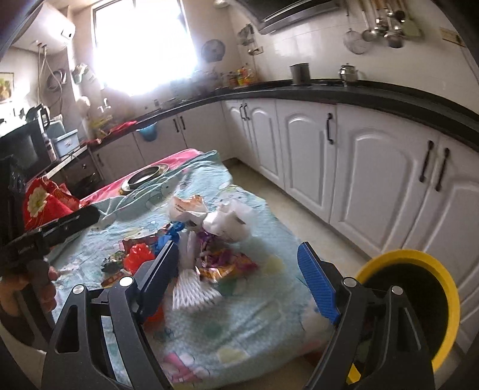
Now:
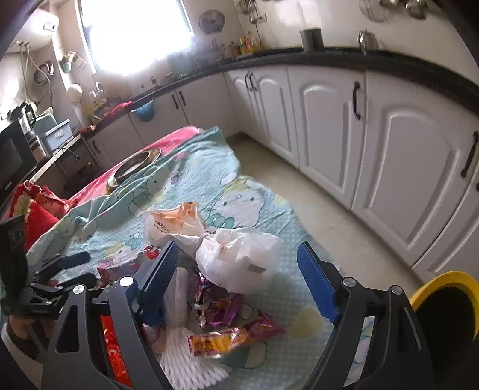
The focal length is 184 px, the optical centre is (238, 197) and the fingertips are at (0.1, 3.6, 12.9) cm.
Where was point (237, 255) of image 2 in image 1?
[229, 210]
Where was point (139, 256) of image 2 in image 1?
[158, 231]
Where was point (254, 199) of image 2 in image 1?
[241, 197]
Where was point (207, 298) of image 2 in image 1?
[209, 248]
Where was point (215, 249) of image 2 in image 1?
[217, 211]
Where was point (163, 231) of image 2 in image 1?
[181, 211]
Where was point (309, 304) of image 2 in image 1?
[276, 254]
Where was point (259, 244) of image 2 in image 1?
[241, 207]
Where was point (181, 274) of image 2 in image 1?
[192, 235]
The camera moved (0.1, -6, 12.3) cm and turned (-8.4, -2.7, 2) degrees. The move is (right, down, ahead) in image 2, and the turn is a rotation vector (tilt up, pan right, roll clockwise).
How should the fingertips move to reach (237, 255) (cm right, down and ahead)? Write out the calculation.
Match in image 1: (229, 210)
Lens distortion: small
Without the rotation = (229, 210) rotated by (8.4, 2.7, -2) degrees = (238, 183)
Shift in y = 183 − 255 = -72 px
Pixels from centre = 183 − 197 = -14 px
Depth = (focal length × move down − pixels from centre × move ahead) ÷ shift = (184 × (-6) − (-14) × 12.3) ÷ (-72) = (-1104 − (-172.2)) ÷ (-72) = -931.8 ÷ (-72) = 12.9 cm
Right of the camera ≈ 0.0 cm
Down from the camera ≈ 4.2 cm
Offset = (right, down, depth) − fingertips = (0.0, 4.2, 12.9) − (0.1, 3.6, 12.9) = (-0.1, 0.6, 0.0) cm
Between the fingers? yes
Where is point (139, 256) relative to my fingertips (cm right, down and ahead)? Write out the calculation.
Match in image 1: (158, 231)
Lens distortion: too large to triangulate
Estimated depth ≈ 22.1 cm
Right of the camera ≈ -13.7 cm
Down from the camera ≈ 8.3 cm
Offset = (right, down, depth) − fingertips = (-13.7, 8.3, 22.1) − (0.1, 3.6, 12.9) = (-13.8, 4.7, 9.2) cm
Between the fingers? no
